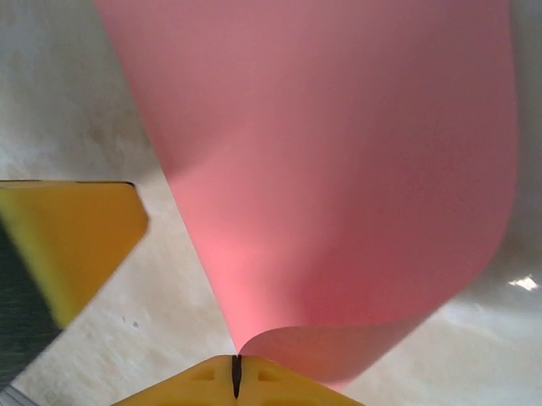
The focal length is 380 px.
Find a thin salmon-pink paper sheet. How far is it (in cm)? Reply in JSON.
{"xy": [334, 136], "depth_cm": 9.4}
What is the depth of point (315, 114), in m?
0.094
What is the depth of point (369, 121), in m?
0.087
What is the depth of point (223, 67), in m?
0.104
